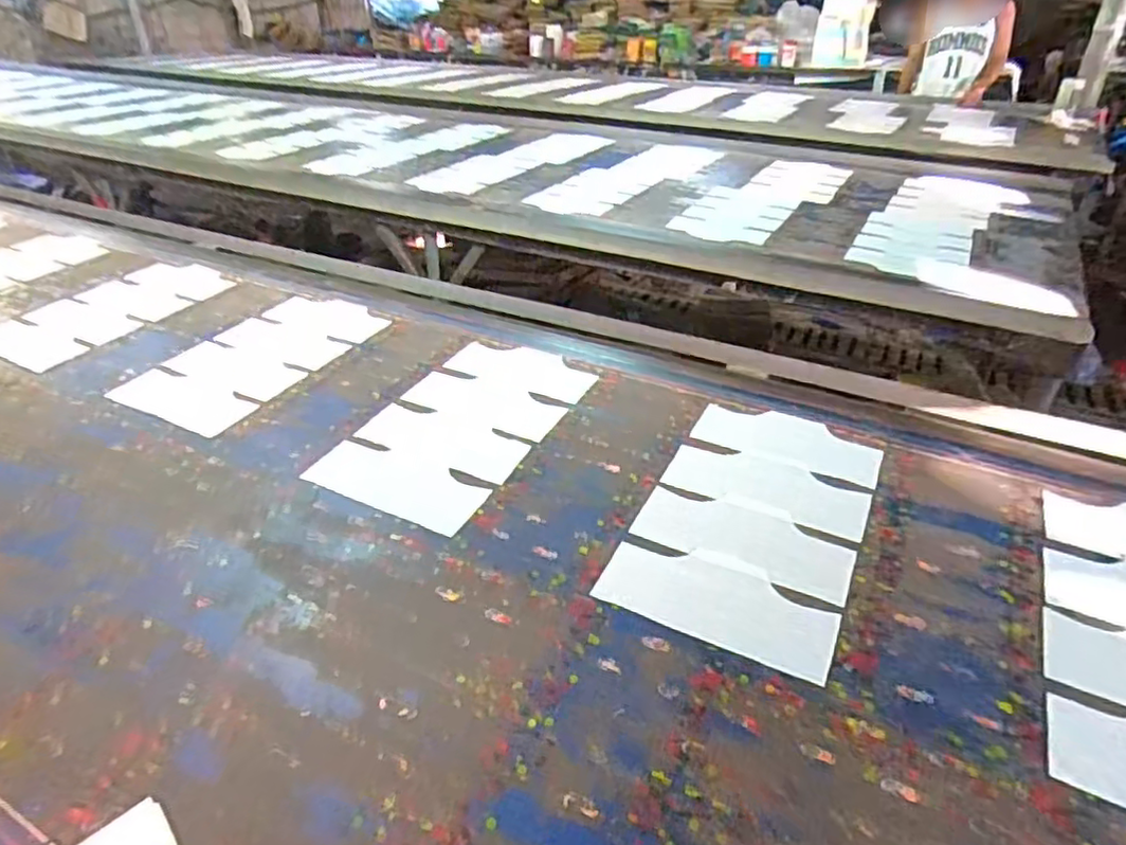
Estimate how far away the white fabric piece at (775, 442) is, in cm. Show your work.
Edge pixels: (700, 416), (880, 467)
Physical size ≈ 30.6 cm
Apparent size = √((880 - 700)² + (467 - 416)²) = 187 px
Focal length ≈ 680 px
Distance = focal length × physical size / apparent size = 680 × 30.6 / 187 = 111.3 cm
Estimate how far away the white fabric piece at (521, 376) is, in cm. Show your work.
Edge pixels: (459, 350), (589, 389)
Physical size ≈ 26.2 cm
Apparent size = √((589 - 459)² + (389 - 350)²) = 136 px
Distance = focal length × physical size / apparent size = 680 × 26.2 / 136 = 131.0 cm
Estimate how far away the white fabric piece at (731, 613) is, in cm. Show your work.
Edge pixels: (610, 559), (834, 650)
Physical size ≈ 30.2 cm
Apparent size = √((834 - 610)² + (650 - 559)²) = 242 px
Distance = focal length × physical size / apparent size = 680 × 30.2 / 242 = 84.9 cm
